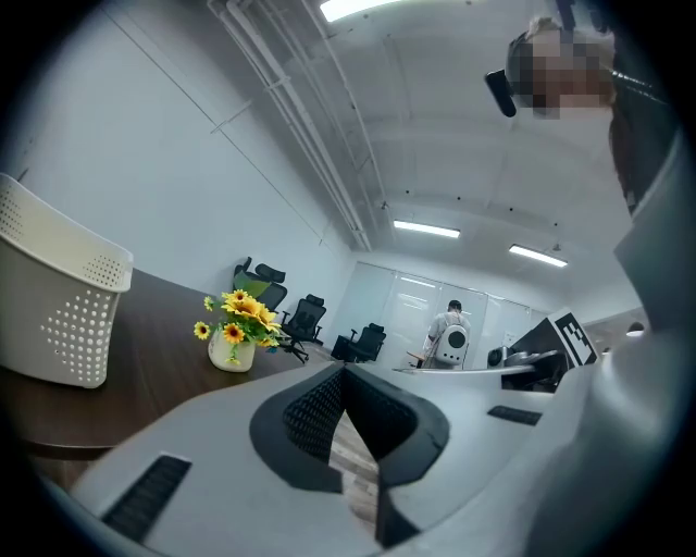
The distance from the camera to the point at (198, 238) is 1.3 metres.
From the camera's viewpoint, the closer of the flowers near (238, 330) and the point at (207, 277) is the flowers near (238, 330).
Of the point at (367, 248) and the point at (269, 187), the more distant from the viewpoint is the point at (367, 248).
In terms of distance to the camera, between the point at (423, 244) and the point at (198, 212) the larger belongs to the point at (423, 244).
The depth of the point at (408, 248) is 3.8 metres.
The distance separating the point at (198, 212) and the flowers near (238, 330) is roughly 1.8 metres.
